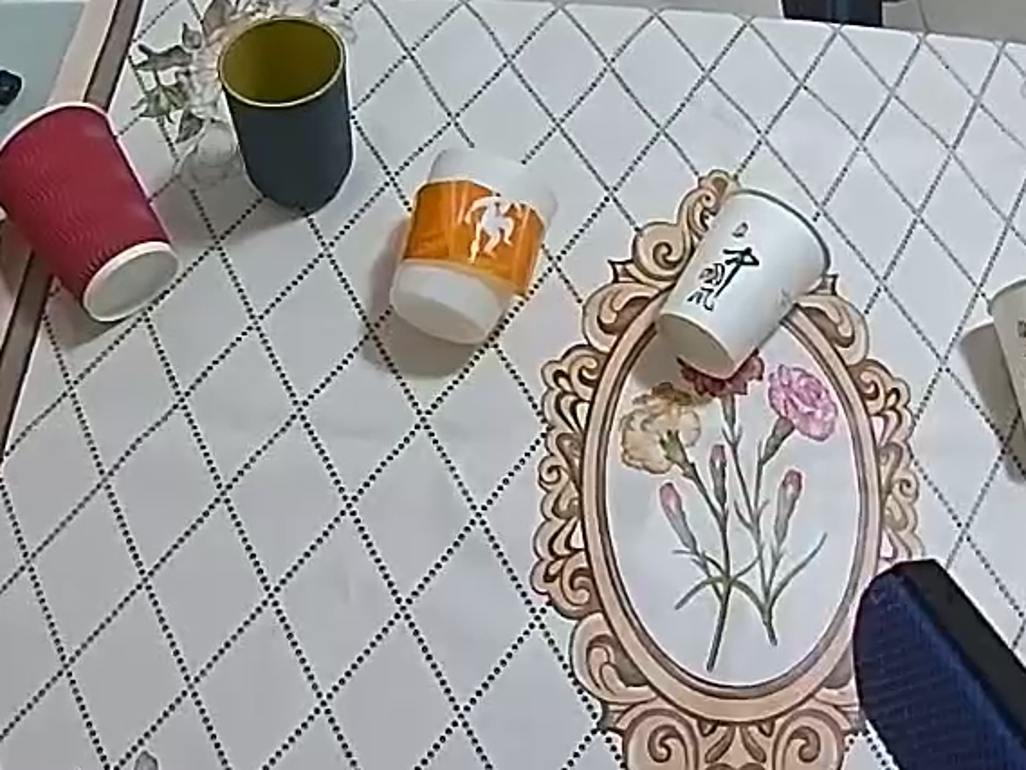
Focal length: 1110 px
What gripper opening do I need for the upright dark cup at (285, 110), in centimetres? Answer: The real-world width of the upright dark cup at (285, 110) is close to 6.5 cm.
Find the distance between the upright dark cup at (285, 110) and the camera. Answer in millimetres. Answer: The distance between the lens and the upright dark cup at (285, 110) is 579 mm.
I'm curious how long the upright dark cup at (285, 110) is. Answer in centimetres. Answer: Measured end to end, the upright dark cup at (285, 110) is approximately 11.5 cm.
